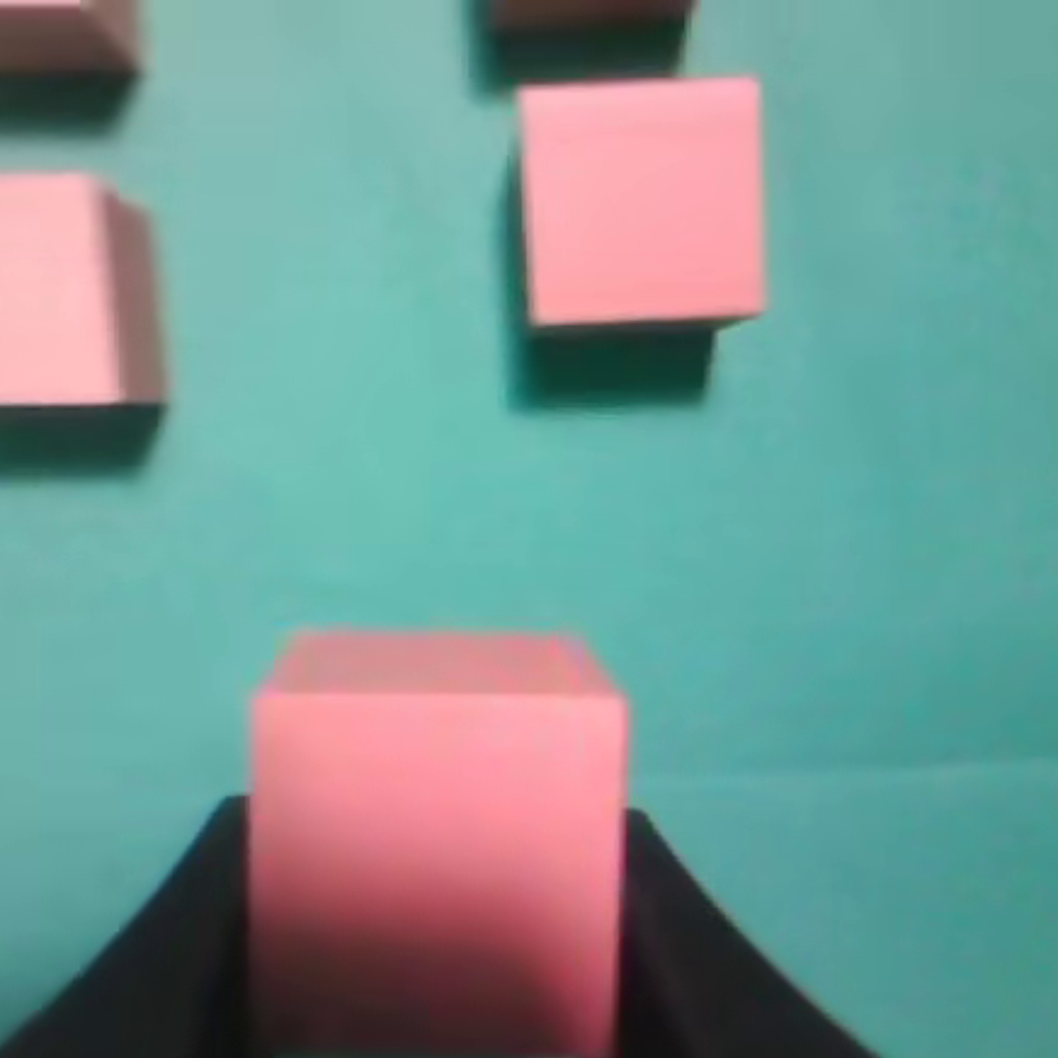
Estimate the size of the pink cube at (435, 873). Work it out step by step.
Actual size ≈ 4.0 cm
Endpoints: (429, 1051), (444, 633)
Size in the image = √((444 − 429)² + (1051 − 633)²) = 418 px
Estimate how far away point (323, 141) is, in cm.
17.8
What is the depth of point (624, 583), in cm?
18.9
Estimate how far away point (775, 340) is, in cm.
18.2
